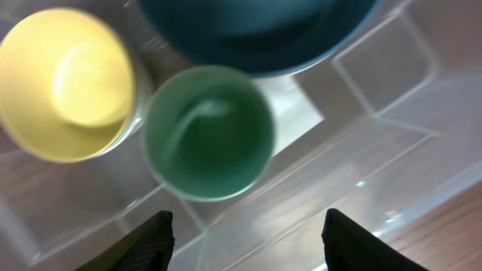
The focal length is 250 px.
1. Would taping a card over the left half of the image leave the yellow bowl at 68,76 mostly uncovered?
No
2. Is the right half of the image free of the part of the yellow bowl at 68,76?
Yes
